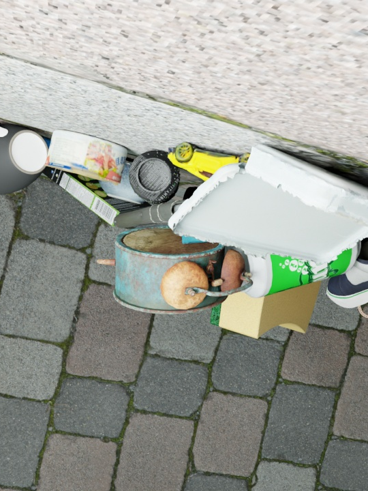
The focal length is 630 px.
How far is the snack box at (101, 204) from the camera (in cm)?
92.3
